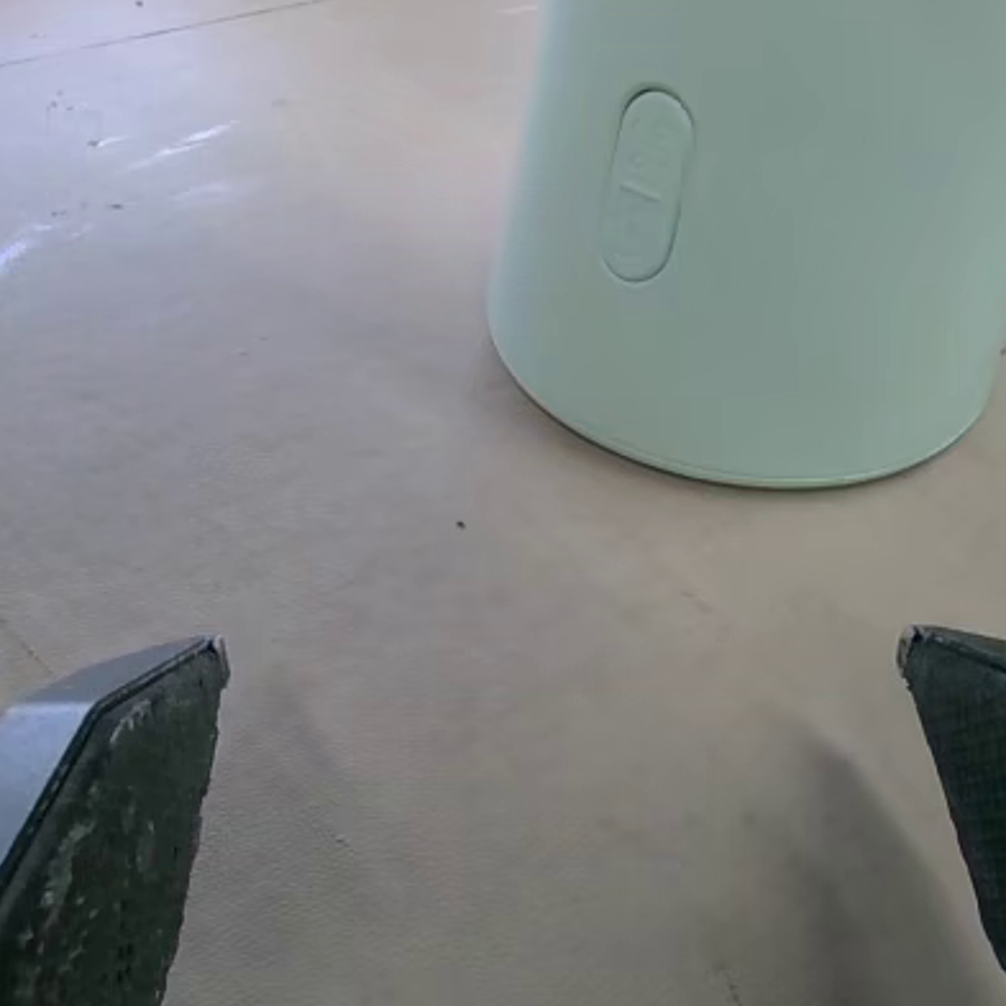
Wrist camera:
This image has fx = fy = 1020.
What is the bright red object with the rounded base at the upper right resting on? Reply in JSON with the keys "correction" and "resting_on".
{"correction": "The object is pale green, not bright red", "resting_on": "a pale beige-grey surface"}
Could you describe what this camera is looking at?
The camera looks down at a pale, slightly scuffed surface with a few dark specks on it. A smooth, light green object with a rounded base stands at the upper right, and two dark gripper fingers reach in from the lower corners.
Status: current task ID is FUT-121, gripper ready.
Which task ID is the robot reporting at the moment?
The current task ID is FUT-121.
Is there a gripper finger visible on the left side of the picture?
Yes, at the lower left.
